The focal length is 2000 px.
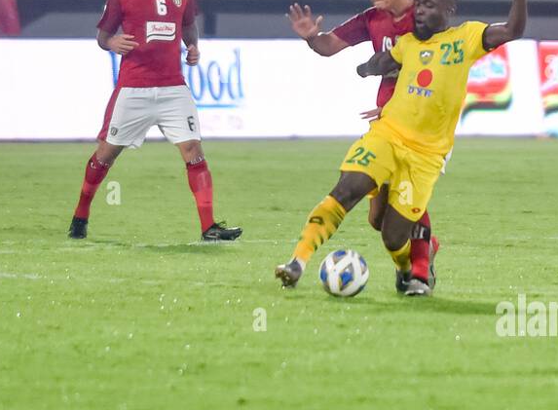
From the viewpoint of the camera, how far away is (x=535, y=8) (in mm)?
29277

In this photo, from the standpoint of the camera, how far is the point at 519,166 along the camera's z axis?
70.7 ft

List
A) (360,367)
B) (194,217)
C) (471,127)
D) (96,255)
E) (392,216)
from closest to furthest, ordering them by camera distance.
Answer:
(360,367) < (392,216) < (96,255) < (194,217) < (471,127)

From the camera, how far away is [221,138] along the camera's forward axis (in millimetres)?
25124

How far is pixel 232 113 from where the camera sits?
25.2 m

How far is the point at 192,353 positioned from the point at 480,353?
4.30 ft

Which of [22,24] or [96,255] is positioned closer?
[96,255]

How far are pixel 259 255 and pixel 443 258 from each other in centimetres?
121

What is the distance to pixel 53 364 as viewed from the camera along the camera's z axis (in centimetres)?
883

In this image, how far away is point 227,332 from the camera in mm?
9685

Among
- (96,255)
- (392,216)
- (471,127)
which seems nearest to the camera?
(392,216)

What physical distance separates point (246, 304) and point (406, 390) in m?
2.57

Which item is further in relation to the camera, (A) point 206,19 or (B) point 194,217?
(A) point 206,19

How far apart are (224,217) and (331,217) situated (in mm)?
5377

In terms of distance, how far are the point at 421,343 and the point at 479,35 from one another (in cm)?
215

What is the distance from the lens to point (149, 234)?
48.7 ft

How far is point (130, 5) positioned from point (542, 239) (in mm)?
3416

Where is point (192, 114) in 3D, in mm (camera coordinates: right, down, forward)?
(-629, -657, 14527)

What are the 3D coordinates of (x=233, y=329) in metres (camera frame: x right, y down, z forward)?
(-0.22, 0.60, 9.77)

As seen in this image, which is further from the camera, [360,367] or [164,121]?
[164,121]

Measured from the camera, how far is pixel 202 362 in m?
8.85

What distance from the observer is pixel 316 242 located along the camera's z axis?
10.8 m

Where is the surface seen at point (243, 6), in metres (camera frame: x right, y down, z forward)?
(-0.50, -2.83, 28.51)
